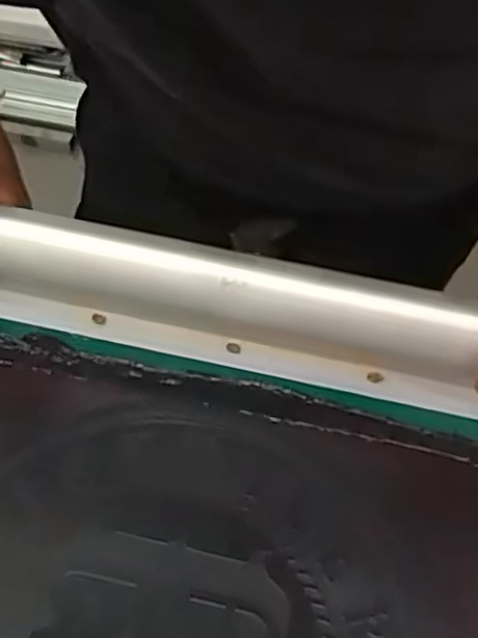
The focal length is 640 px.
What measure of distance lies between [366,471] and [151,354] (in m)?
0.169

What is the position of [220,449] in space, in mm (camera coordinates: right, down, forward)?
(-11, 88, 442)

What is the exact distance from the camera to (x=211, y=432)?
447mm

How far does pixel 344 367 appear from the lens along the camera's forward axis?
1.380 feet

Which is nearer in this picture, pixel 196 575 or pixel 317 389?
pixel 196 575

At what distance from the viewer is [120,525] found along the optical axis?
0.428 metres

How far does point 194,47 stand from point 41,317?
0.793 ft

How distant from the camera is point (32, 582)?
1.347ft

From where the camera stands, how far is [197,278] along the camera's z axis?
0.411 m

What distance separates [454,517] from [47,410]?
28.8 centimetres

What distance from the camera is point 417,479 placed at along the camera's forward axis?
429mm

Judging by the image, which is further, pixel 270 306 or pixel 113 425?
pixel 113 425

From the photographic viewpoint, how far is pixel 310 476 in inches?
17.12

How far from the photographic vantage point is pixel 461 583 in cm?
39.4

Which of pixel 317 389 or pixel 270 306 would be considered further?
pixel 317 389

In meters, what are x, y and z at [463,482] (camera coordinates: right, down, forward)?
(0.152, 0.109, 0.426)

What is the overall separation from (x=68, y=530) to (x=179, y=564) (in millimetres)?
76

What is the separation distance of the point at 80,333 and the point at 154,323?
0.055m

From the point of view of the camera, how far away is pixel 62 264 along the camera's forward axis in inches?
16.29

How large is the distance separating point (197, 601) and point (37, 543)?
0.356 feet

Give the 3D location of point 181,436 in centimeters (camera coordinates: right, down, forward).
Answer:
(-3.8, 8.0, 44.9)
